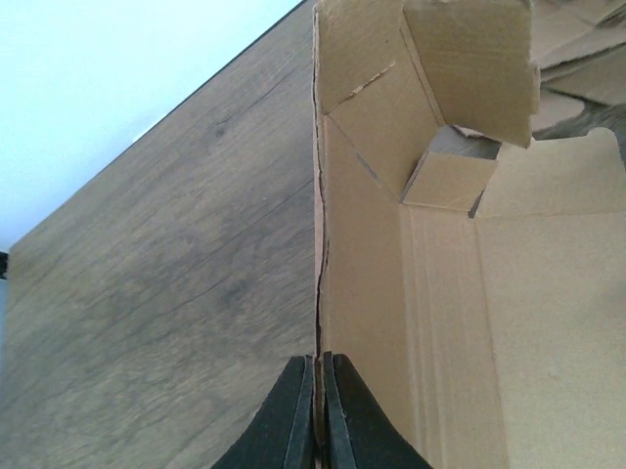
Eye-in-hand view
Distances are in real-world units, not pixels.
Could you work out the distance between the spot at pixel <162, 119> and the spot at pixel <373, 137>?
About 41 cm
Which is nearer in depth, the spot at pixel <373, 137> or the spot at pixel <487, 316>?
The spot at pixel <373, 137>
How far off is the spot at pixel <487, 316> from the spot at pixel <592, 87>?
About 18 cm
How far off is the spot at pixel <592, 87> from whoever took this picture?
About 25 cm
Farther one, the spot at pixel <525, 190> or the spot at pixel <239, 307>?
The spot at pixel <239, 307>
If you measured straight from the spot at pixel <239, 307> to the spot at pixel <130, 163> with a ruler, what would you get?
About 28 cm
